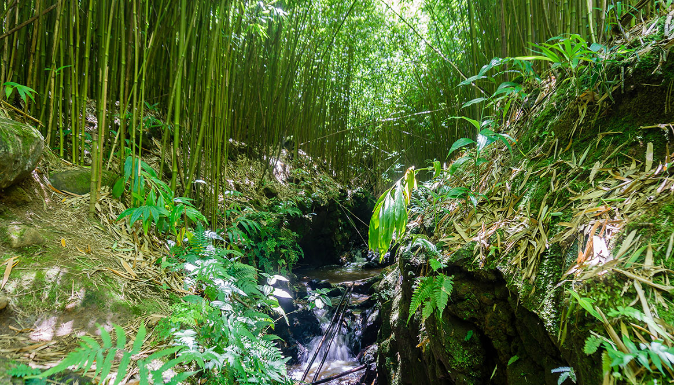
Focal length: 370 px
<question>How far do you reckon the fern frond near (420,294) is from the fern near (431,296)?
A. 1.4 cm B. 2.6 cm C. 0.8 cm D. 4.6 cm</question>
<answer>D. 4.6 cm</answer>
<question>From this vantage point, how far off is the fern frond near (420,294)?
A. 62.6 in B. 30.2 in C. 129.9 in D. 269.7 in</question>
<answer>A. 62.6 in</answer>
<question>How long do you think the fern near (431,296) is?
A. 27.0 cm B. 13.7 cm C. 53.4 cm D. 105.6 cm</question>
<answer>A. 27.0 cm</answer>
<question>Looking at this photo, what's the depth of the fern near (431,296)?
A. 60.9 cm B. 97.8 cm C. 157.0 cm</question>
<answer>C. 157.0 cm</answer>
